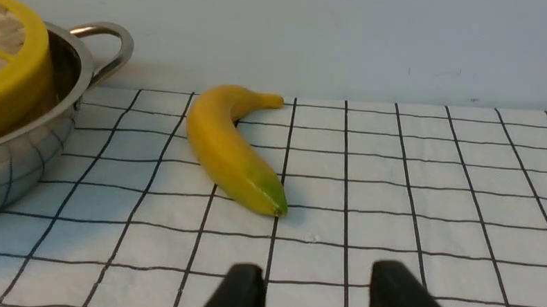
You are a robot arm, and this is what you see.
Input: Checking: how far is pixel (437, 109) from my camera right now, in millimetres?
Output: Approximately 582 mm
Input: closer one? pixel (177, 192) / pixel (121, 92)
Output: Pixel (177, 192)
Input: need distance pixel (253, 187) to pixel (443, 31)
Report lengths in millimetres.
Output: Approximately 253 mm
